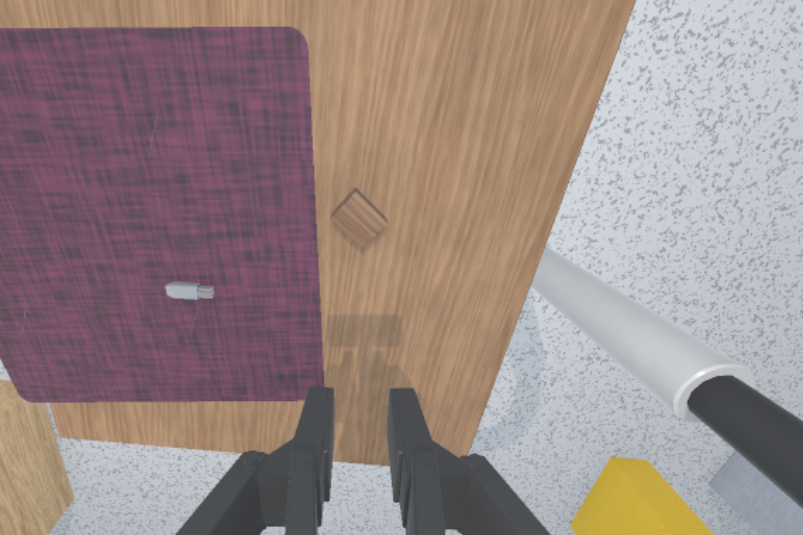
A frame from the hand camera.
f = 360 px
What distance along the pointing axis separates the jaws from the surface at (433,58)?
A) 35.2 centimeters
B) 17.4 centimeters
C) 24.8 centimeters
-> C
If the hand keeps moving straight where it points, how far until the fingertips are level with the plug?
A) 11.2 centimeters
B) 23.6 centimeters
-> B
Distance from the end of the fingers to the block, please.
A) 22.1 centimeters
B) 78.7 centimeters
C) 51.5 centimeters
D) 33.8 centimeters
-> A
